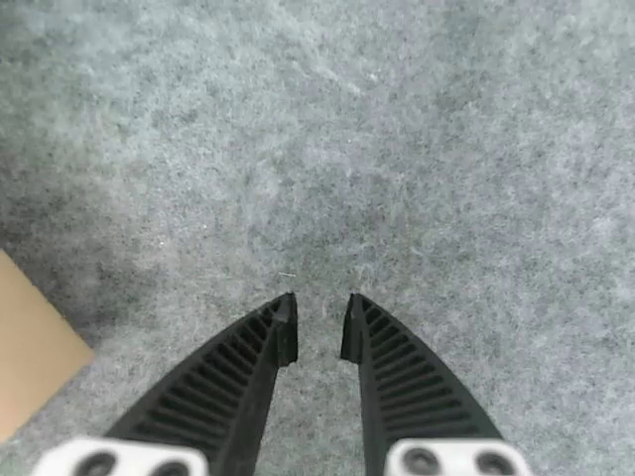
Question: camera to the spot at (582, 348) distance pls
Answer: 6.2 inches

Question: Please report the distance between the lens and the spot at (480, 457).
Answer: 2.9 inches

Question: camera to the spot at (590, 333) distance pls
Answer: 6.2 inches

